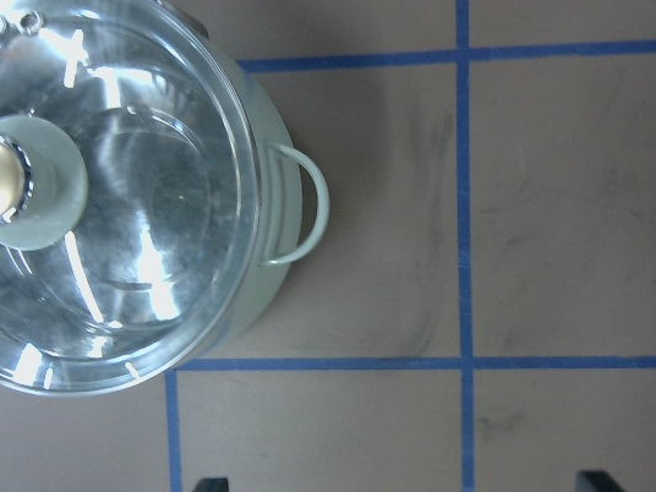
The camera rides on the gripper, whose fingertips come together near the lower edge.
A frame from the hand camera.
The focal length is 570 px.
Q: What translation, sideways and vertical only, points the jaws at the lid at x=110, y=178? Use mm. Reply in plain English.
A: Shift 181mm left and 104mm up.
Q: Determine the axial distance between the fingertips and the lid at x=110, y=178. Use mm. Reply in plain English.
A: 239mm ahead.
